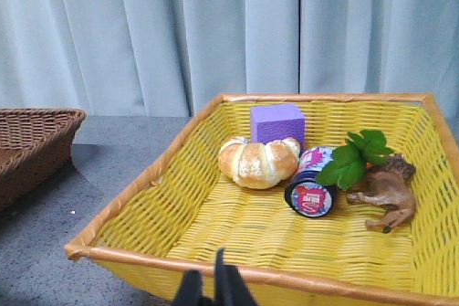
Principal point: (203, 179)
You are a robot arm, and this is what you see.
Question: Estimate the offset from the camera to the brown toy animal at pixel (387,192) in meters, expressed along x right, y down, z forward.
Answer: (0.180, 0.013, 0.443)

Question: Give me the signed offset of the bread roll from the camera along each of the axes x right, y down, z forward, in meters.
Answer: (0.056, -0.016, 0.496)

